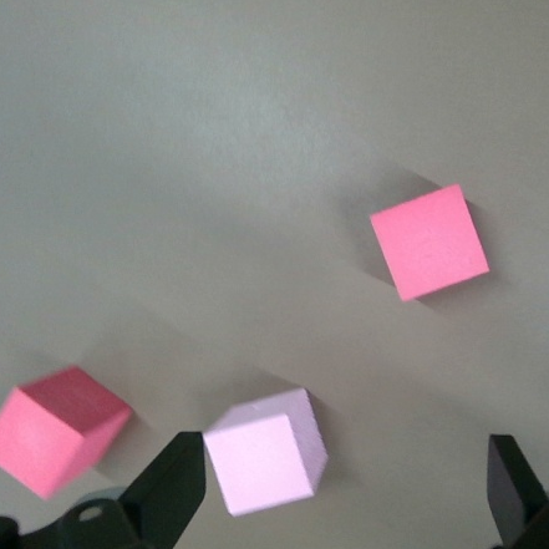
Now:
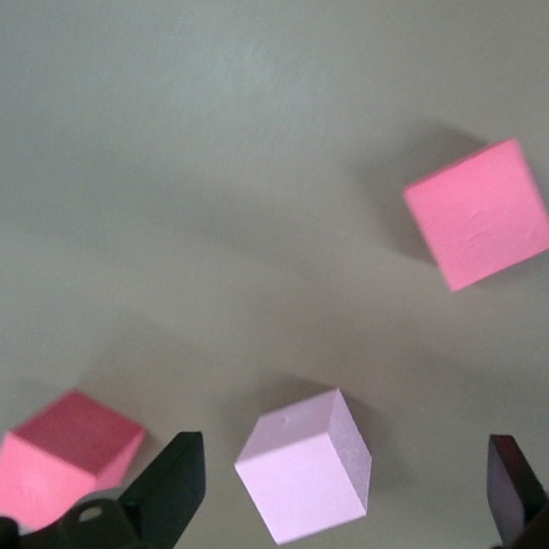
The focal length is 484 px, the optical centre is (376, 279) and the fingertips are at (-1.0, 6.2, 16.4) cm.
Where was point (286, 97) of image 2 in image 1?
[290, 138]
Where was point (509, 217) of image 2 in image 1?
[451, 245]
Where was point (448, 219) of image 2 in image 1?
[403, 242]
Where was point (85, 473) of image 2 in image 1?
[74, 431]
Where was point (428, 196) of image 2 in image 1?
[389, 222]
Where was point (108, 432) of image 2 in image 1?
[100, 403]
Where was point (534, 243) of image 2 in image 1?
[470, 268]
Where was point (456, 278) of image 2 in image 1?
[406, 290]
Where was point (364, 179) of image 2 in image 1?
[345, 210]
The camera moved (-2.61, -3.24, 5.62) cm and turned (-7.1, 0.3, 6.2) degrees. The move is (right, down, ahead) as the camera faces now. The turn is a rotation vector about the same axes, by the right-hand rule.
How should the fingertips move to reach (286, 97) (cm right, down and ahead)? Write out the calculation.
Same point in image 1: (290, 138)
Lens distortion: small
Without the rotation = (290, 138) rotated by (7.1, -0.3, -6.2) degrees = (265, 81)
Shift in x = 265 - 286 = -21 px
Pixels from centre = 265 - 376 = -111 px
Depth = (focal length · move right - pixels from centre · move ahead) / shift = (484 · (-2.61) - (-111) · 5.62) / (-21) = (-1263.24 - (-623.82)) / (-21) = -639.42 / (-21) = 30.4 cm
Right of the camera = (x - centre x) · depth / focal length = (286 - 376) · 30.4 / 484 = -5.7 cm
Down from the camera = (y - centre y) · depth / focal length = (97 - 279) · 30.4 / 484 = -11.4 cm
From the fingertips = (right, down, depth) - fingertips = (-5.7, -11.4, 30.4) - (-1.0, 6.2, 16.4) = (-4.7, -17.6, 14.0) cm
Would the fingertips close on that exact spot? no
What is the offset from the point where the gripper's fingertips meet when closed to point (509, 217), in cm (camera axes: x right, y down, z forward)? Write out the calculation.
Same point in image 1: (451, 245)
Lens distortion: small
Without the rotation = (451, 245) rotated by (7.1, -0.3, -6.2) degrees = (442, 176)
Shift in x = 442 - 509 = -67 px
Pixels from centre = 442 - 376 = 66 px
Depth = (focal length · move right - pixels from centre · move ahead) / shift = (484 · (-2.61) - 66 · 5.62) / (-67) = (-1263.24 - 370.92) / (-67) = -1634.16 / (-67) = 24.4 cm
Right of the camera = (x - centre x) · depth / focal length = (509 - 376) · 24.4 / 484 = 6.7 cm
Down from the camera = (y - centre y) · depth / focal length = (217 - 279) · 24.4 / 484 = -3.1 cm
From the fingertips = (right, down, depth) - fingertips = (6.7, -3.1, 24.4) - (-1.0, 6.2, 16.4) = (7.7, -9.3, 8.0) cm
Would the fingertips close on that exact spot? no
